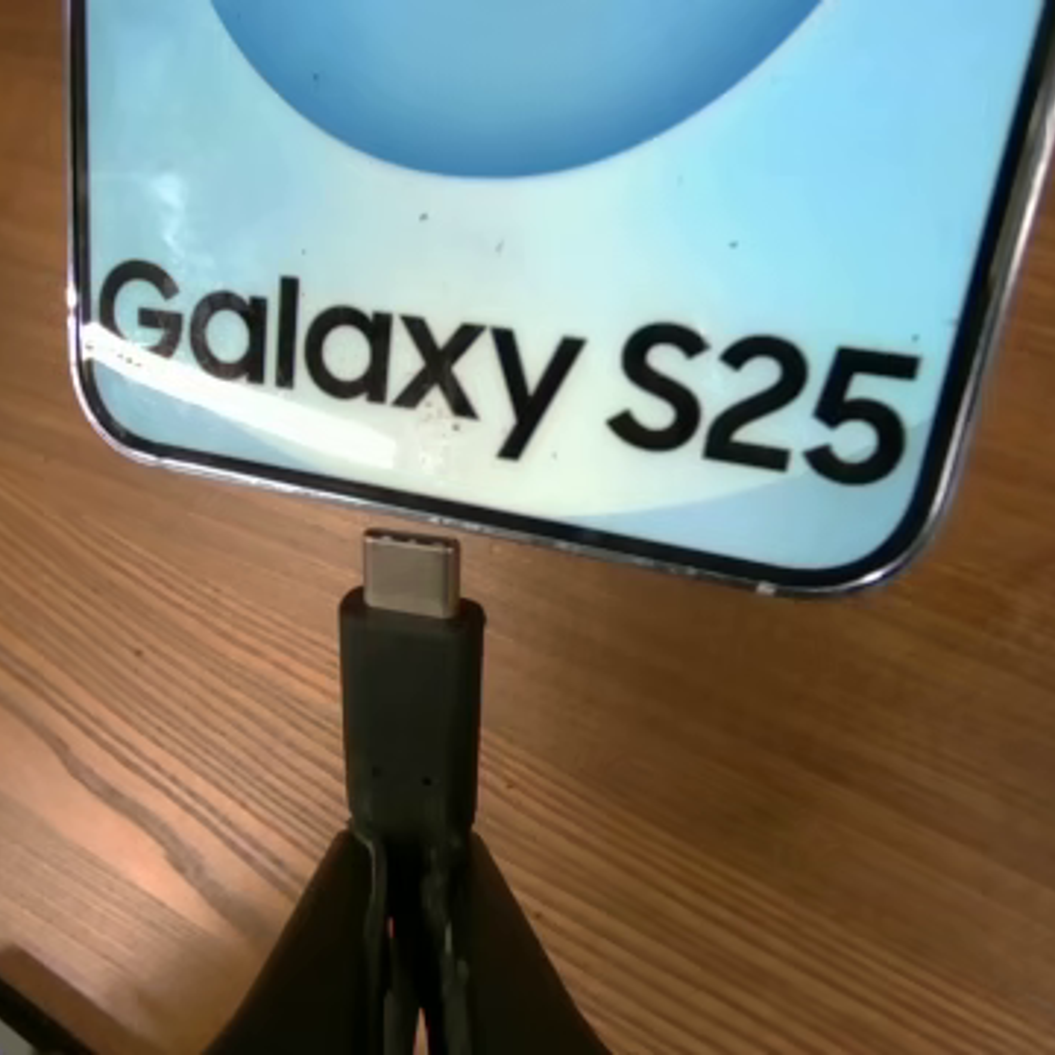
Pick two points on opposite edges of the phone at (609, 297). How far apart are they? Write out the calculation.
Real size ≈ 7.1 cm
Edge pixels: (71, 297), (1006, 297)
Size in pixels = 1006 − 71 = 935 px
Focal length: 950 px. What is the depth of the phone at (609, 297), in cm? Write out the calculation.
Depth = focal length × real size ÷ size in pixels = 950 × 7.1 ÷ 935 = 7.2 cm
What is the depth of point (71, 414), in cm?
51.6
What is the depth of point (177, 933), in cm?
45.4
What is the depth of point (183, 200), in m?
0.077
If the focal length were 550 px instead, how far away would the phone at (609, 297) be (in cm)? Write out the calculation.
Depth = focal length × real size ÷ size in pixels = 550 × 7.1 ÷ 935 = 4.2 cm
